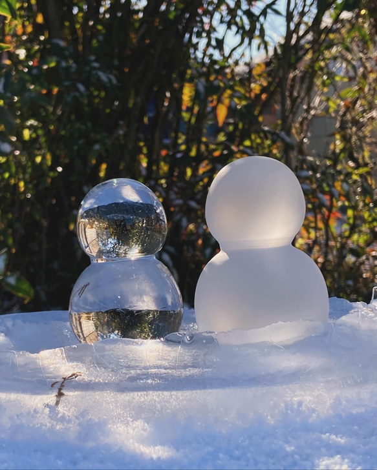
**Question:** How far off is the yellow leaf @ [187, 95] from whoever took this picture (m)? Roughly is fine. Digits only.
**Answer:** 1.6

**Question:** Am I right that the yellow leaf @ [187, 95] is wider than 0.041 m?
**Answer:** no

